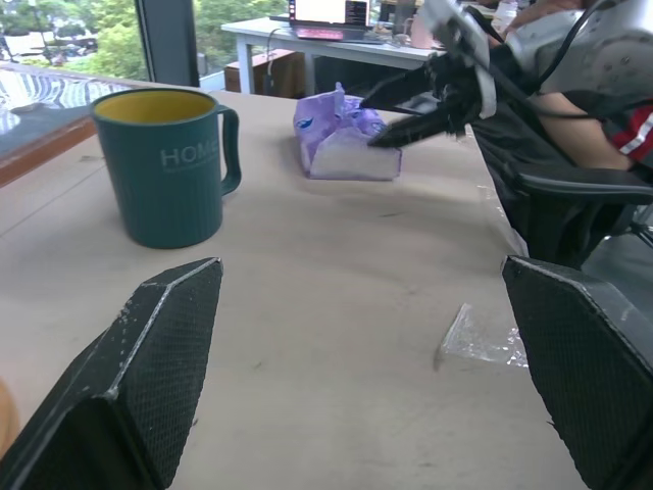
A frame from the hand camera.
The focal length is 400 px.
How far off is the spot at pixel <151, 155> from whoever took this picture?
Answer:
Close to 24.2 cm.
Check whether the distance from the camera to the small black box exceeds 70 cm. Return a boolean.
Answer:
This photo doesn't show any small black box.
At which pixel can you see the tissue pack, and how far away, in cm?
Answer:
<343, 134>, 37.2 cm
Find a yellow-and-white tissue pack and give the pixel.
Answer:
This photo doesn't show any yellow-and-white tissue pack.
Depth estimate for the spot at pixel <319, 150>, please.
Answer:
Approximately 37.8 cm.
